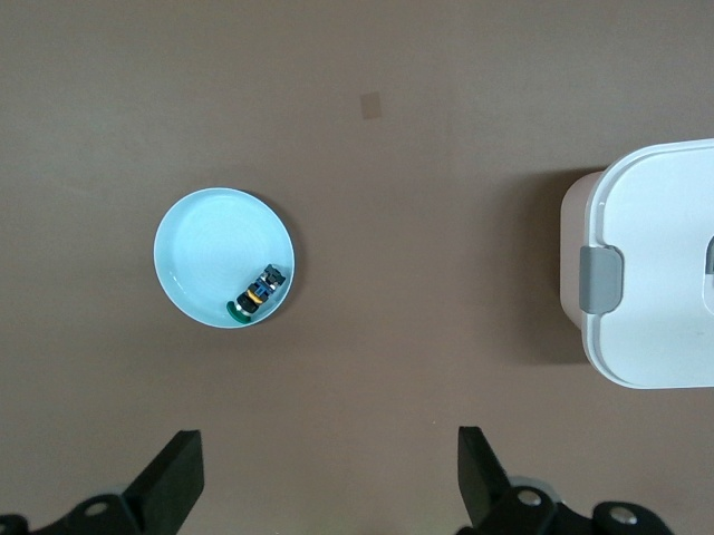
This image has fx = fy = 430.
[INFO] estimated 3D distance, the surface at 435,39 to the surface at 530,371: 44.2 cm
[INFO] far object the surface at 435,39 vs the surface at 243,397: The surface at 243,397
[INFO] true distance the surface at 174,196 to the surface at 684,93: 63.7 cm
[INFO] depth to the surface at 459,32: 50.4 cm
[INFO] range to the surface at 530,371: 58.6 cm
